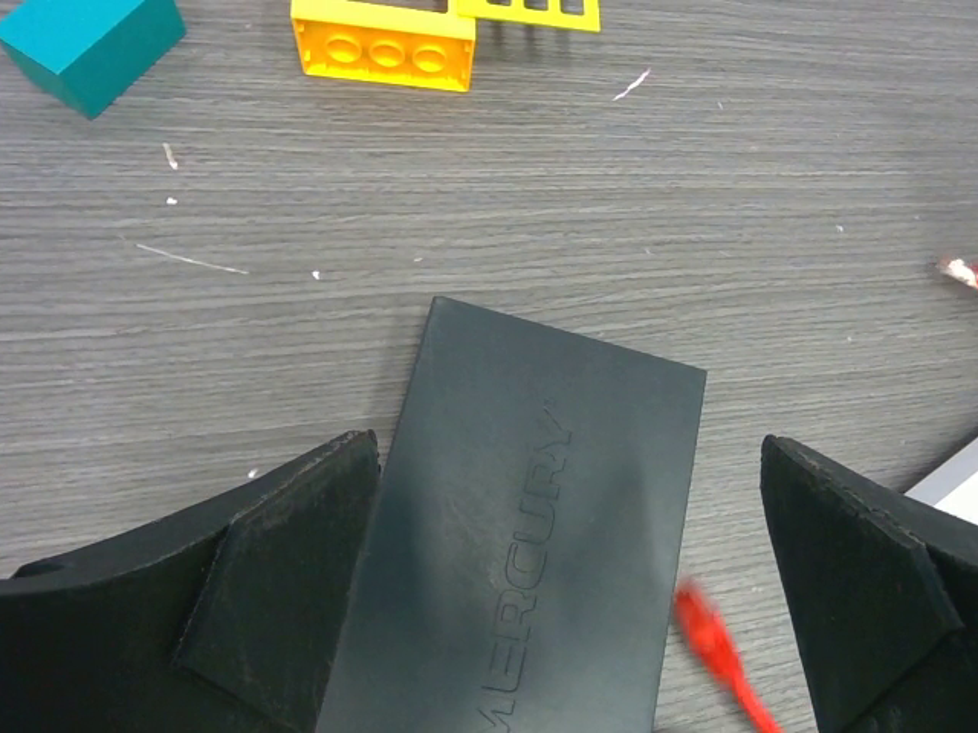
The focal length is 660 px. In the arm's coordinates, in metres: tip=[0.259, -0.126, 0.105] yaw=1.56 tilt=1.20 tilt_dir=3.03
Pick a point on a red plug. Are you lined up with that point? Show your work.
Red plug: at (706, 634)
Going straight down, the gripper lands at: (518, 488)
Offset right in the picture ≈ 0.074 m
Offset up in the picture ≈ -0.046 m
Picture right, in the arm's axes = (cos(yaw), sin(yaw)) = (cos(1.56), sin(1.56)) = (0.011, 1.000)
Picture up, in the arm's axes = (-sin(yaw), cos(yaw)) = (-1.000, 0.011)
Move = offset right · picture right + offset up · picture up = 0.074 · (0.011, 1.000) + (-0.046) · (-1.000, 0.011) = (0.047, 0.073) m
Target = tip + move = (0.259, -0.126) + (0.047, 0.073) = (0.306, -0.053) m
Length of the move = √(0.047² + 0.073²) = 0.087 m
Lined up (within 0.02 m)? 0.087 ≥ 0.02, so no
